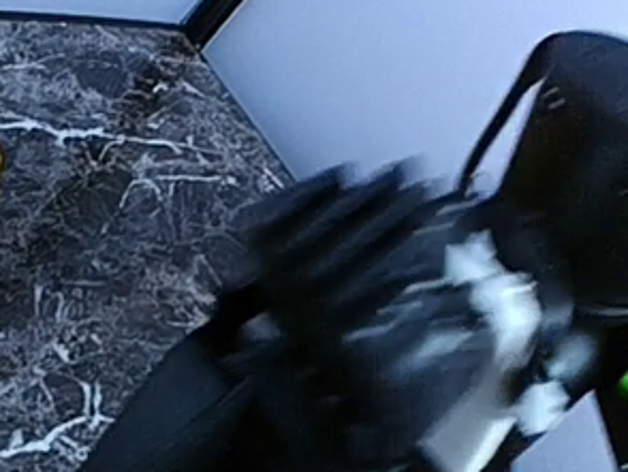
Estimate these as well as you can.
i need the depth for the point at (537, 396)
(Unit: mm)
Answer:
192 mm
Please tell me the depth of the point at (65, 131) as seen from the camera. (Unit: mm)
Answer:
575 mm
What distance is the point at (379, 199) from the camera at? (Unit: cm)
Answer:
10.4 cm
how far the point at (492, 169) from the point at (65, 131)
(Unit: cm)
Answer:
43.2 cm
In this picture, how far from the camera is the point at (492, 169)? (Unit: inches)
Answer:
29.8 in
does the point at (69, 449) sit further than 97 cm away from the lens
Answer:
no
